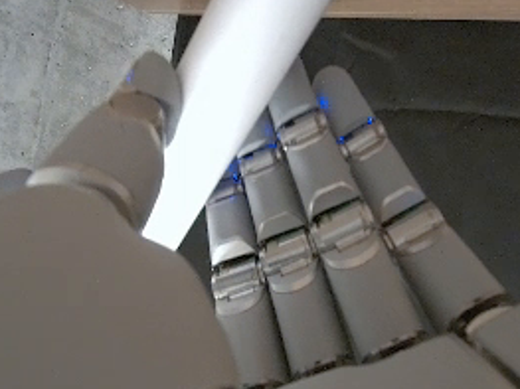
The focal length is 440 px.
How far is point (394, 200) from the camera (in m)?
0.114
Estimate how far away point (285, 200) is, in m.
0.122
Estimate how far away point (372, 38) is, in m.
0.540
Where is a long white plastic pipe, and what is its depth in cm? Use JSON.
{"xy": [242, 42], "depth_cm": 10.6}
